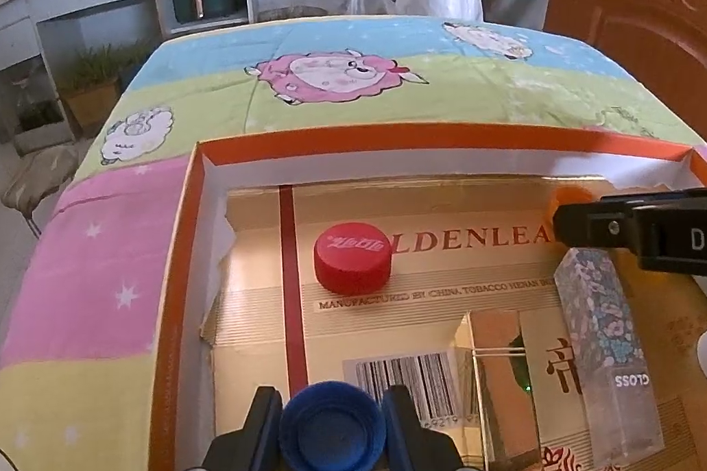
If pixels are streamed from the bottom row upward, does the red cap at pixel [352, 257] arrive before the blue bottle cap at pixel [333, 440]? No.
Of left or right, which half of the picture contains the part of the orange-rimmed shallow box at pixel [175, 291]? Left.
